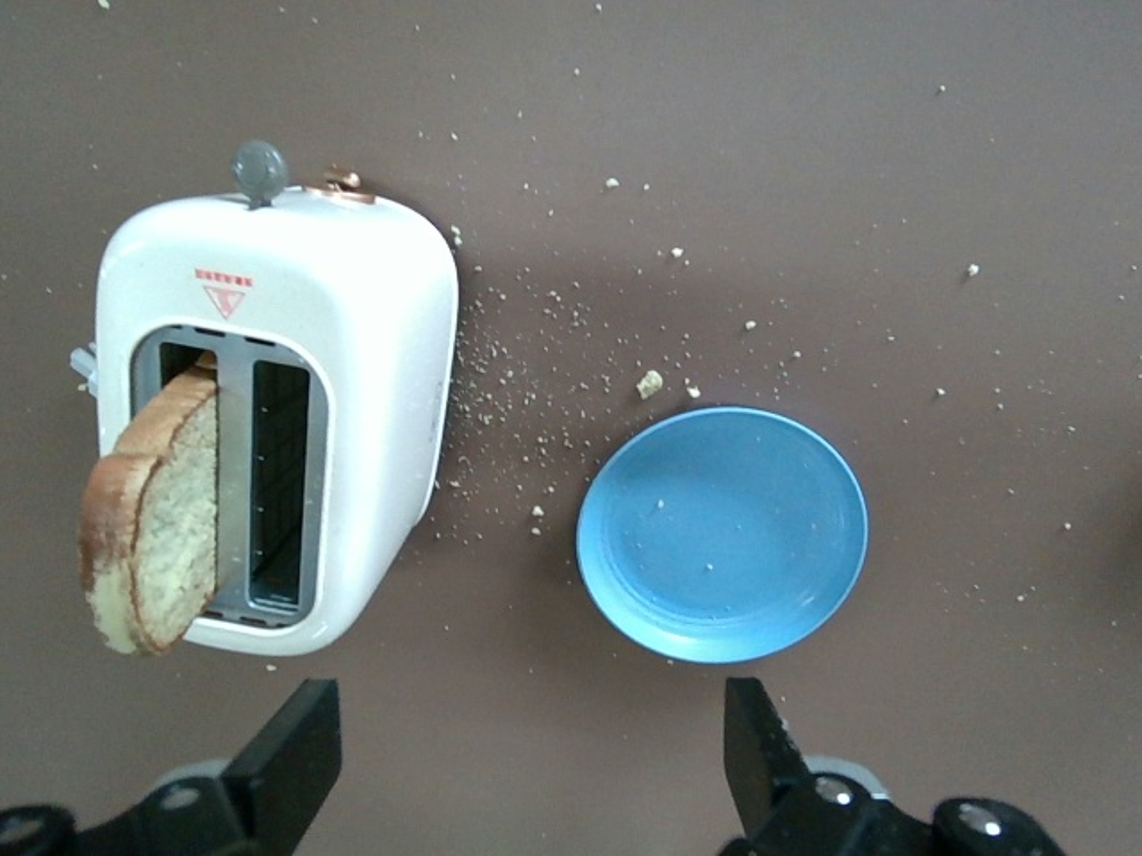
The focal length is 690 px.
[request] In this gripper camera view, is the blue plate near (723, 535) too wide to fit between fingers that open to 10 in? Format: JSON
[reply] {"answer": false}
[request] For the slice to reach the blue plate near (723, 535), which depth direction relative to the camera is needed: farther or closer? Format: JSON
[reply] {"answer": "farther"}
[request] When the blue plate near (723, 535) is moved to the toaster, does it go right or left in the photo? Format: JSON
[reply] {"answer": "left"}
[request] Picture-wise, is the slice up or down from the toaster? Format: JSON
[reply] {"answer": "down"}
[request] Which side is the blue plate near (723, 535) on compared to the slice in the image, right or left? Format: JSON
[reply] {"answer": "right"}
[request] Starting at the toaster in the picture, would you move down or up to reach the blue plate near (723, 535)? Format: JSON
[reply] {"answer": "down"}
